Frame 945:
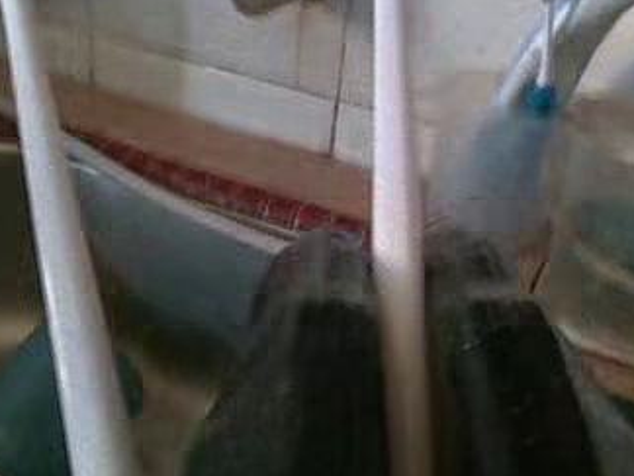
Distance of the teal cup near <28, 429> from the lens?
40.0 cm
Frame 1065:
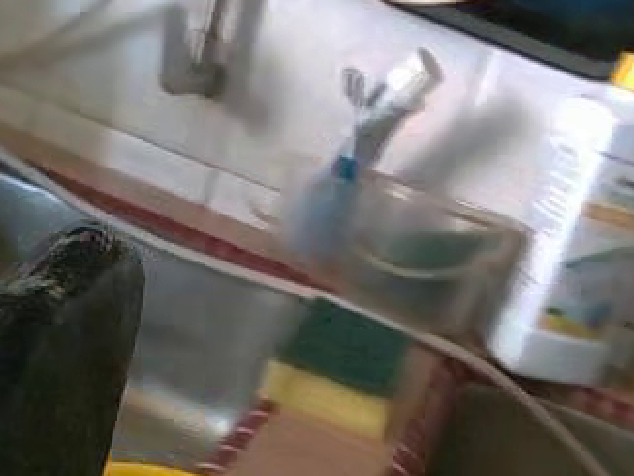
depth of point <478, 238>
52.3 cm
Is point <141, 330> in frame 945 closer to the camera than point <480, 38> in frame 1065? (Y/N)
Y
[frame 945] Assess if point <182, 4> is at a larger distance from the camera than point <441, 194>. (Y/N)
Y
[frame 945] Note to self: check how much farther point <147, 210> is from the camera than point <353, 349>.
38.2 cm
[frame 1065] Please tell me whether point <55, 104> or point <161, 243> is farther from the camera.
point <55, 104>
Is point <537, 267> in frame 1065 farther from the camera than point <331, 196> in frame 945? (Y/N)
Y
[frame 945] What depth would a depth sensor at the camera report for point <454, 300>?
7.4 cm
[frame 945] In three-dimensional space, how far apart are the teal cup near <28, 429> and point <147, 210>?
13.0 cm
